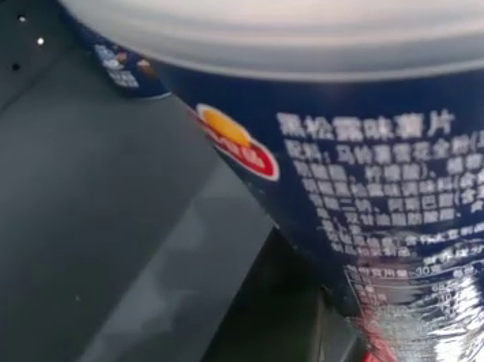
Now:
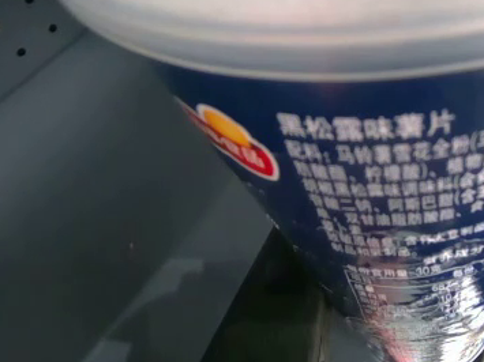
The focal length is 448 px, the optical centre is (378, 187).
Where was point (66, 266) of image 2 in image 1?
[12, 329]
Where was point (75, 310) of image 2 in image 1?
out of view
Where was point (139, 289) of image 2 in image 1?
[89, 343]
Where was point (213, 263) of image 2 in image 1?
[163, 309]
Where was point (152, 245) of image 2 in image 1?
[100, 298]
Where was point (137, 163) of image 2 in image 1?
[80, 218]
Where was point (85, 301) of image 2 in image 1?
out of view
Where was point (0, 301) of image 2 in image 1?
out of view
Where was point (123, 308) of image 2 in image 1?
out of view
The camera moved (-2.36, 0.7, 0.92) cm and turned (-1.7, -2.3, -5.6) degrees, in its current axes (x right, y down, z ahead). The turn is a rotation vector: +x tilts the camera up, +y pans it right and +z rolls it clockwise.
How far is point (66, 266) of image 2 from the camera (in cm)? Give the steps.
Same point in image 1: (12, 329)
Lens distortion: too large to triangulate
Estimated depth ~ 21.8 cm
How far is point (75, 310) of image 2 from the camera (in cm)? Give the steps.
Same point in image 1: out of view, so can't triangulate
Estimated depth ~ 20.9 cm
